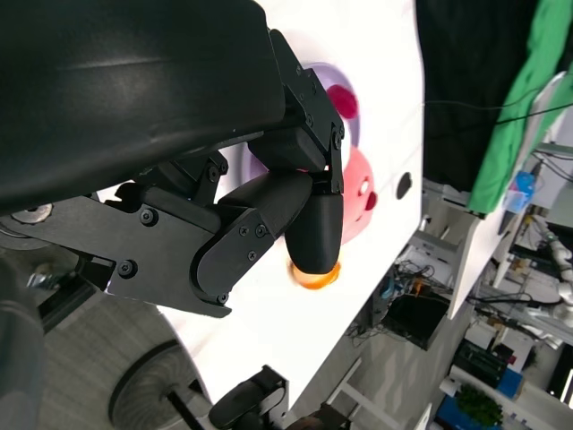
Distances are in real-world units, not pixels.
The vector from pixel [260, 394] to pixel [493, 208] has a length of 102.7 cm.
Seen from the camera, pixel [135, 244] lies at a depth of 8.3 cm.
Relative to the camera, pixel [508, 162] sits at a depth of 97.2 cm.
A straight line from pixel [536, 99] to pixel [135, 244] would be 115.1 cm long.
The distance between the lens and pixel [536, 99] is 94.4 cm.
